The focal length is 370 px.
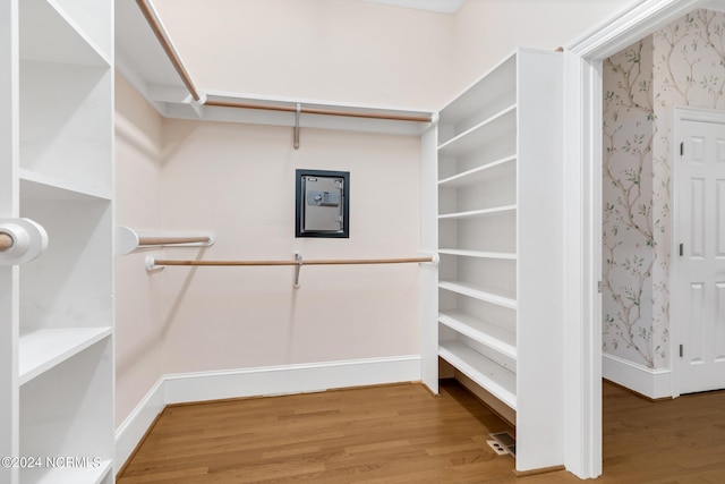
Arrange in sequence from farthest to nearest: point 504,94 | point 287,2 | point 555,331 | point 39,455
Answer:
1. point 287,2
2. point 504,94
3. point 555,331
4. point 39,455

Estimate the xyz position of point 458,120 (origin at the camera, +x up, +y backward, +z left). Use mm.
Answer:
(873, -2633, -689)

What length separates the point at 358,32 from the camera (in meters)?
2.63

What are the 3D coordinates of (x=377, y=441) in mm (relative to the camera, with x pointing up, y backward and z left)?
(-1055, -1936, -81)

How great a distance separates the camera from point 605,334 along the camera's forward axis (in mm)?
2846

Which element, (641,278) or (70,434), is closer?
(70,434)

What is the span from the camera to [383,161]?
8.70 feet

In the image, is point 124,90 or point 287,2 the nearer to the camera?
point 124,90

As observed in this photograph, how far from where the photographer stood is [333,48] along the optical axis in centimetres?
259

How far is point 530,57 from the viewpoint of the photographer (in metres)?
1.68

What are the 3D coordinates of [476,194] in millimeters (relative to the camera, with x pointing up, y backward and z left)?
(322, -2473, -770)

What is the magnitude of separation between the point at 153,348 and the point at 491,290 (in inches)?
79.9

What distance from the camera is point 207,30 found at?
2.38 metres

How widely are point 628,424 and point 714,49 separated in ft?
8.97

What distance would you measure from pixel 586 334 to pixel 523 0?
5.98 ft

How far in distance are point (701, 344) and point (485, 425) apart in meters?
1.81

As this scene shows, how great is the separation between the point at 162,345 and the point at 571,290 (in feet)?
7.71

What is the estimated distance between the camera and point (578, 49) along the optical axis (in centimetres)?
164

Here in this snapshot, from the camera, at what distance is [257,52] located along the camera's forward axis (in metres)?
2.46

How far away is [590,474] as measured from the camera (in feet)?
5.34

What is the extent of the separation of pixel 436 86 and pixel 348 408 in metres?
2.36

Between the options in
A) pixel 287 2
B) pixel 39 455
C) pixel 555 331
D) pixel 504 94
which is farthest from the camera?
pixel 287 2
